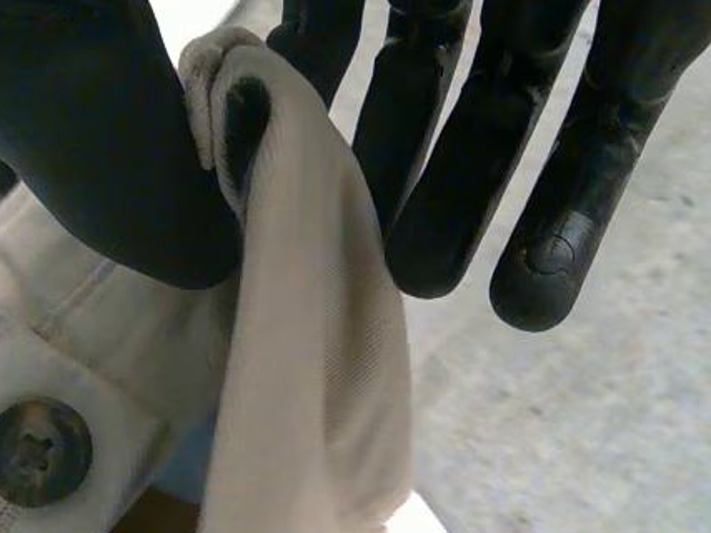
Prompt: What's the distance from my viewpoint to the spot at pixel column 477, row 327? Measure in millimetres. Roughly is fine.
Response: The spot at pixel column 477, row 327 lies at roughly 755 millimeters from the camera.

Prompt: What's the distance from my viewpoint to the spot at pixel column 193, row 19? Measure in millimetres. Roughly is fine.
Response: The spot at pixel column 193, row 19 lies at roughly 948 millimeters from the camera.

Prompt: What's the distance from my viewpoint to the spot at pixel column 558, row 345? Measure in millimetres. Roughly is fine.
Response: The spot at pixel column 558, row 345 lies at roughly 711 millimeters from the camera.

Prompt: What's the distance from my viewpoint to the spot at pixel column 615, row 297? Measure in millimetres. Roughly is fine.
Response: The spot at pixel column 615, row 297 lies at roughly 694 millimeters from the camera.

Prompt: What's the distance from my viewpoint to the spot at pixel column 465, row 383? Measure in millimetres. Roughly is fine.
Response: The spot at pixel column 465, row 383 lies at roughly 750 millimeters from the camera.

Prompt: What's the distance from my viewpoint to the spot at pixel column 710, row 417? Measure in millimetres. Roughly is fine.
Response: The spot at pixel column 710, row 417 lies at roughly 636 millimeters from the camera.

